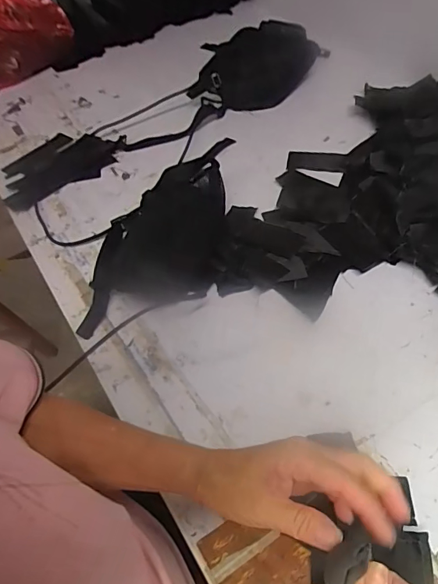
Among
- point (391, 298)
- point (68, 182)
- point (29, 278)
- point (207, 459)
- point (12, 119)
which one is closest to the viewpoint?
point (207, 459)

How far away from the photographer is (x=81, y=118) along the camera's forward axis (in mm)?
1102

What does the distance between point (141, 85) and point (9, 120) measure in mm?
310

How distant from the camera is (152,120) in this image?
39.96 inches

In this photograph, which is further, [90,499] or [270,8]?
[270,8]

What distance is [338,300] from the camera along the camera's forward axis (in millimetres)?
589

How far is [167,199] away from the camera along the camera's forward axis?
30.09 inches

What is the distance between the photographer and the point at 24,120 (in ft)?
3.641

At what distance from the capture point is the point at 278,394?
0.512 meters

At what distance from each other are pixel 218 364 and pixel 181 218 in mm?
294

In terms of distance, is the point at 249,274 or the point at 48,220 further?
the point at 48,220

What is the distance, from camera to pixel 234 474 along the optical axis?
0.251m

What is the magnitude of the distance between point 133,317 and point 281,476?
43.1 cm

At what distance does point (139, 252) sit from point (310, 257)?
0.275 m

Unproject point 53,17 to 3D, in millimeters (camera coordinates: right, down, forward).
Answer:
(-394, -671, 1262)

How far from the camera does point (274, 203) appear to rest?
2.495ft

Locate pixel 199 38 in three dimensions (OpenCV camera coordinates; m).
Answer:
(-0.032, -0.661, 1.265)

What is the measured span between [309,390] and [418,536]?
206 millimetres

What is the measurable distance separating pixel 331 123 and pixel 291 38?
9.73 inches

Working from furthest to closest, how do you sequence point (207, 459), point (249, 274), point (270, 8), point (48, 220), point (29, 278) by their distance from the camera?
point (29, 278), point (270, 8), point (48, 220), point (249, 274), point (207, 459)

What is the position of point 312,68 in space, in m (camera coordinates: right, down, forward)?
(0.229, -0.505, 1.041)

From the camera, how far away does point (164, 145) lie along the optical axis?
0.957 m

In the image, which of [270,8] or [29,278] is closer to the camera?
[270,8]
